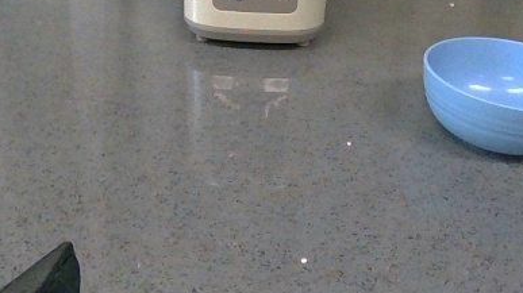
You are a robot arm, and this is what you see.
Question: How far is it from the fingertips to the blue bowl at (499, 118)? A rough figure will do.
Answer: The fingertips are 0.32 metres from the blue bowl at (499, 118).

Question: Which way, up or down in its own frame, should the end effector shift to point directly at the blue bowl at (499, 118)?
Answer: In the gripper's frame, pointing straight at the blue bowl at (499, 118) requires the gripper to move down.

